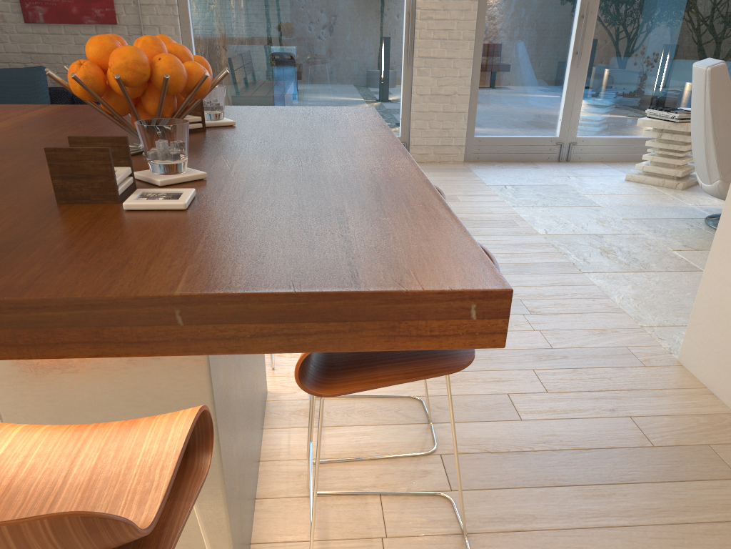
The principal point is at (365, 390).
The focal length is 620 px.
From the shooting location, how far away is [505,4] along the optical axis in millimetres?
5476

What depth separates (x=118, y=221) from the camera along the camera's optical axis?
888 mm

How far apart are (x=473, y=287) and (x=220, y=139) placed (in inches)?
42.0

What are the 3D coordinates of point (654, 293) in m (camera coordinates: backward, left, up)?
(-3.16, -1.47, 0.49)

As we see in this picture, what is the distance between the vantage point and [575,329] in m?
2.77

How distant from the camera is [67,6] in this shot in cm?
512

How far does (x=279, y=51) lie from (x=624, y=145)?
3411 mm

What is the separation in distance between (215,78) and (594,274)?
257 centimetres

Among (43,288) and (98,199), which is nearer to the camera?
(43,288)

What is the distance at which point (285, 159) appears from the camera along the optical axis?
130cm

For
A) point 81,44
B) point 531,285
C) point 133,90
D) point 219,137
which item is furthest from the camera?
point 81,44

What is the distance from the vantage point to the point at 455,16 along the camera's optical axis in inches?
213

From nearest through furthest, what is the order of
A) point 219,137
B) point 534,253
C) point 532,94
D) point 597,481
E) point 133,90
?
point 133,90
point 219,137
point 597,481
point 534,253
point 532,94

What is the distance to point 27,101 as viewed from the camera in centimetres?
493

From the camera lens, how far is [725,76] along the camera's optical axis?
364cm

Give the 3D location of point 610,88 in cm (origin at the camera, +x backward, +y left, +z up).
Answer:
(-589, -232, 285)

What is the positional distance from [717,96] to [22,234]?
13.6 ft

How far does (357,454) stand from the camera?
76.8 inches

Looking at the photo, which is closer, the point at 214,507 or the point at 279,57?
the point at 214,507

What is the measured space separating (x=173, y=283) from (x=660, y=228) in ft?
13.9

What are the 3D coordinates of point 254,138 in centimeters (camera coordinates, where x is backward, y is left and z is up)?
(-152, 27, 62)

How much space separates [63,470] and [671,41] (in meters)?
6.74

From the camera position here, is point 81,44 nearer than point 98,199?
No
